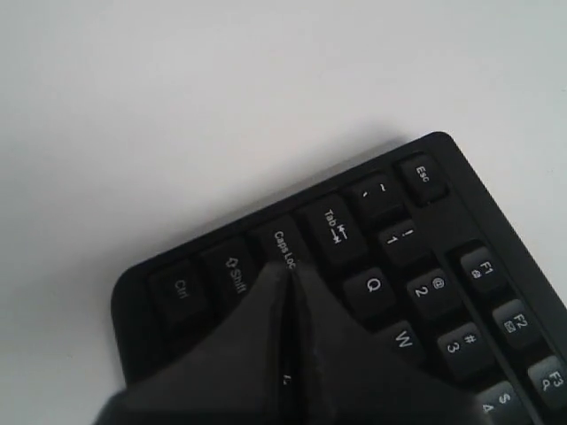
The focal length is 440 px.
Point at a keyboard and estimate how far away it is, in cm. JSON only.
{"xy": [404, 234], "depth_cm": 15.1}
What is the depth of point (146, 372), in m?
0.142
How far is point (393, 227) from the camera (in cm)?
15.2
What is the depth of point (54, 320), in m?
0.159
